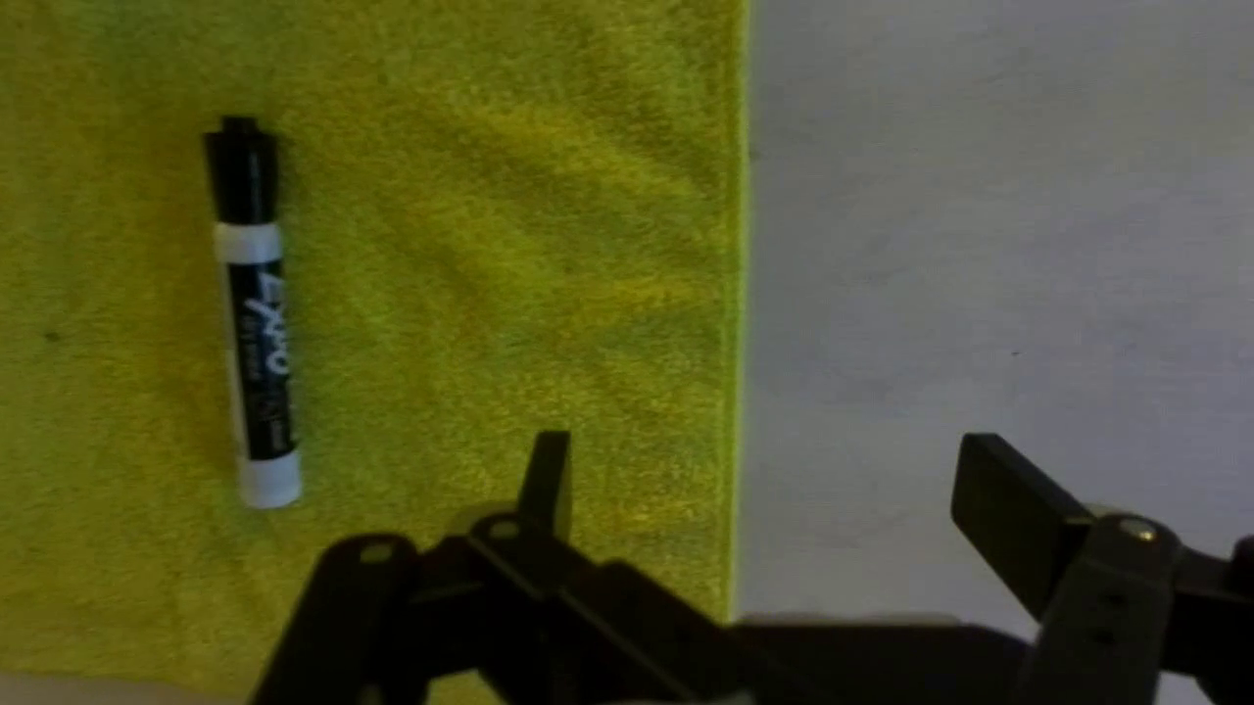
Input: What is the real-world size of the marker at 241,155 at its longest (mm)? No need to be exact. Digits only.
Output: 130
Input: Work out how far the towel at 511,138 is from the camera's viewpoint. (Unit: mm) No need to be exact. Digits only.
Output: 202
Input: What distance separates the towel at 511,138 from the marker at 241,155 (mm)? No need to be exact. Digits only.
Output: 77
